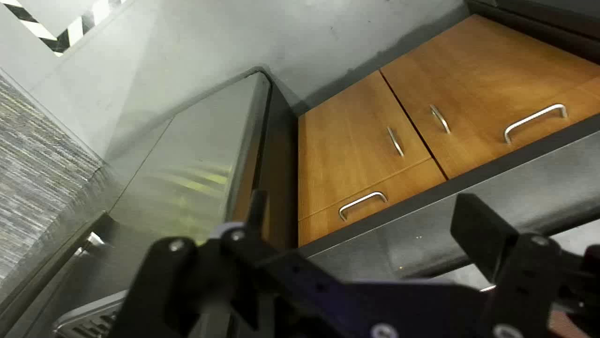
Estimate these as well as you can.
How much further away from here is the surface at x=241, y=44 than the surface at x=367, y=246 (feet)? Roughly 2.2 feet farther from the camera.
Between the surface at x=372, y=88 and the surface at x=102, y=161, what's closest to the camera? Going with the surface at x=372, y=88.
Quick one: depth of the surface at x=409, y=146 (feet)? Approximately 2.7 feet.
